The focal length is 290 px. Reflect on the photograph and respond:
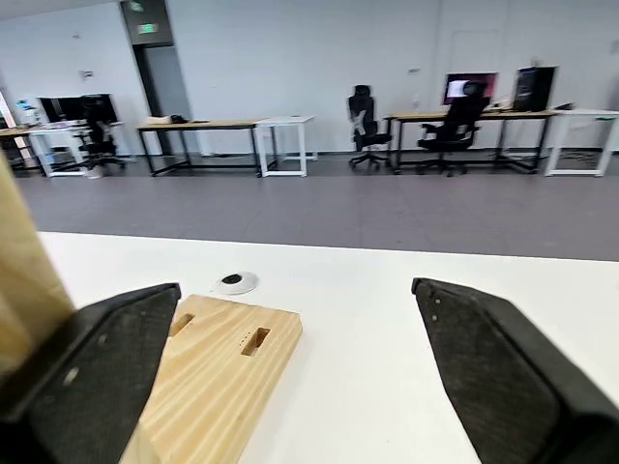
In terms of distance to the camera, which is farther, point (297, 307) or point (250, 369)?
point (297, 307)

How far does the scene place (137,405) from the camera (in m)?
0.07

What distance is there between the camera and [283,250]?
1.520 ft

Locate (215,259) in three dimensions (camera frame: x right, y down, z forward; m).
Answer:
(-0.138, 0.002, 0.456)

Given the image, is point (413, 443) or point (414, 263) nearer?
point (413, 443)

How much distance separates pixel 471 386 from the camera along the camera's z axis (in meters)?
0.07

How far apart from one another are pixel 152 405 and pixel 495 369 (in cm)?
25.1

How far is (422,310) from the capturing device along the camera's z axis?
0.10 metres

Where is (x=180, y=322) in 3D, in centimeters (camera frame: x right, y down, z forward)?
(-13.5, 7.0, 32.2)

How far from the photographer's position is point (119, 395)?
0.220 feet

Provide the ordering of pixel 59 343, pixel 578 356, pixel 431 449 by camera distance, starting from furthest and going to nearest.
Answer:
pixel 578 356 → pixel 431 449 → pixel 59 343

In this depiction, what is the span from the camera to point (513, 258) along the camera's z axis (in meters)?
0.41

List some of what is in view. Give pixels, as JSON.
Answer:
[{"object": "lit monitor", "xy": [456, 89]}, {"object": "green exit sign", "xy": [143, 29]}, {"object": "dark doorway", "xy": [160, 107]}, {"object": "grey floor", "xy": [291, 207]}]

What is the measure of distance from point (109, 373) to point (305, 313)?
275mm

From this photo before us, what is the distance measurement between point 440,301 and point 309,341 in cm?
22.7

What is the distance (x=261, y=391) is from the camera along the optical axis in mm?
243

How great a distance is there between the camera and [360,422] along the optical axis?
0.746ft

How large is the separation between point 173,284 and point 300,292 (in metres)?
0.28
